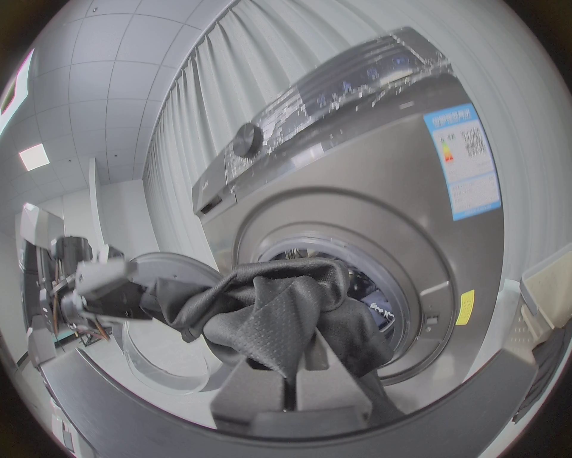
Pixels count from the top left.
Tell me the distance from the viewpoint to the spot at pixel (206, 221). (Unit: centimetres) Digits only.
39.9
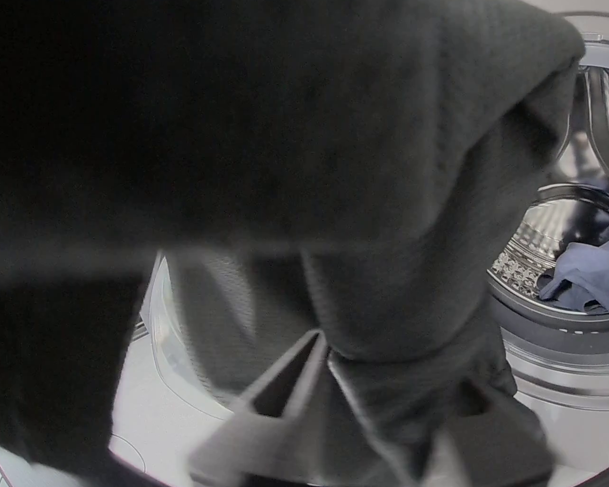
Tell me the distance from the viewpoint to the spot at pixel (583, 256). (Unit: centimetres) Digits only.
22.1
